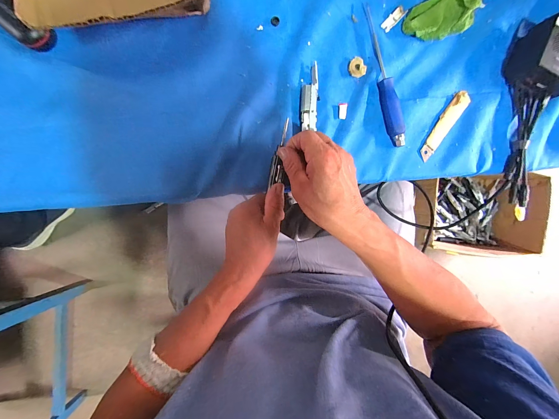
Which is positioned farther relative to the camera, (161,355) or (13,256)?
(13,256)

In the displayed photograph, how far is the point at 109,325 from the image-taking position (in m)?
0.935

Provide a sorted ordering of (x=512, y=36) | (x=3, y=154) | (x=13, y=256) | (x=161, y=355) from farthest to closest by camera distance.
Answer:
(x=13, y=256) > (x=512, y=36) > (x=3, y=154) > (x=161, y=355)

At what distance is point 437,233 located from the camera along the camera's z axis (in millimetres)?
982

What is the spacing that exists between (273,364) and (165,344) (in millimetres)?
123

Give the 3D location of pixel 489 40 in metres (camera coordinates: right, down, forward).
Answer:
(0.299, -0.240, 0.357)

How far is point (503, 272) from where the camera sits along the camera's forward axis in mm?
1055

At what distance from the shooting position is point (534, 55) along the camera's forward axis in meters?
0.335

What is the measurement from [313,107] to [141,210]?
2.584 feet

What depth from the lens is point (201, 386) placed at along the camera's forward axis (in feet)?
0.834

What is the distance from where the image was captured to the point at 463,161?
35.9cm

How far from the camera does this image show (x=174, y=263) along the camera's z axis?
425 mm

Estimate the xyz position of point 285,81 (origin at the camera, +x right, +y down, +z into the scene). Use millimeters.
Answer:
(7, -167, 327)

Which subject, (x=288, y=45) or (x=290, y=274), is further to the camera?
(x=290, y=274)

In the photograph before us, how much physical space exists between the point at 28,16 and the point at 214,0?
21.4 centimetres

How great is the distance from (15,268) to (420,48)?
131.8 cm

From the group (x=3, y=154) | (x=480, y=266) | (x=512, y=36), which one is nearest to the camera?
(x=3, y=154)

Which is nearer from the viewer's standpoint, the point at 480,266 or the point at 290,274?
the point at 290,274

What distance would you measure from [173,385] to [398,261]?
0.911 feet

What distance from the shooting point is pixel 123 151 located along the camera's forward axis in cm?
31.1

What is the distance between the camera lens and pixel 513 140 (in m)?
0.364

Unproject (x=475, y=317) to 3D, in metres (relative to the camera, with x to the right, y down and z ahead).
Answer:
(0.228, 0.125, 0.291)

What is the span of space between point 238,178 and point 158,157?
0.335 ft
